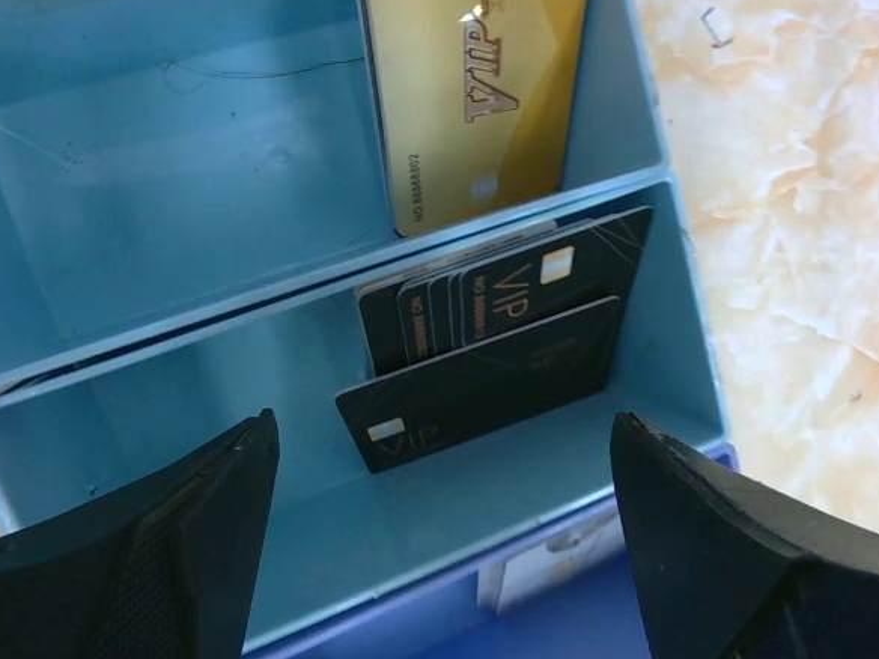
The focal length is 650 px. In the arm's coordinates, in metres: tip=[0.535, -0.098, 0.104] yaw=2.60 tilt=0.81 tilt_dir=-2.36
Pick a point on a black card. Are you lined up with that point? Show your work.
Black card: at (491, 384)
Spot straight below the gripper: (408, 401)
Offset right in the picture ≈ 0.026 m
Offset up in the picture ≈ 0.004 m
Picture right, in the arm's axes = (cos(yaw), sin(yaw)) = (cos(2.60), sin(2.60)) = (-0.857, 0.516)
Picture up, in the arm's axes = (-sin(yaw), cos(yaw)) = (-0.516, -0.857)
Move = offset right × picture right + offset up × picture up = 0.026 × (-0.857, 0.516) + 0.004 × (-0.516, -0.857) = (-0.024, 0.010) m
New position = tip + move = (0.535, -0.098) + (-0.024, 0.010) = (0.511, -0.088) m
Distance to move = √((-0.024)² + 0.010²) = 0.026 m
Lined up (within 0.02 m)? 0.026 ≥ 0.02, so no
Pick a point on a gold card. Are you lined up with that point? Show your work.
Gold card: at (473, 44)
Spot straight below the gripper: (408, 401)
Offset right in the picture ≈ 0.012 m
Offset up in the picture ≈ 0.093 m
Picture right, in the arm's axes = (cos(yaw), sin(yaw)) = (cos(2.60), sin(2.60)) = (-0.857, 0.516)
Picture up, in the arm's axes = (-sin(yaw), cos(yaw)) = (-0.516, -0.857)
Move = offset right × picture right + offset up × picture up = 0.012 × (-0.857, 0.516) + 0.093 × (-0.516, -0.857) = (-0.058, -0.074) m
New position = tip + move = (0.535, -0.098) + (-0.058, -0.074) = (0.477, -0.172) m
Distance to move = √((-0.058)² + (-0.074)²) = 0.094 m
Lined up (within 0.02 m)? 0.094 ≥ 0.02, so no
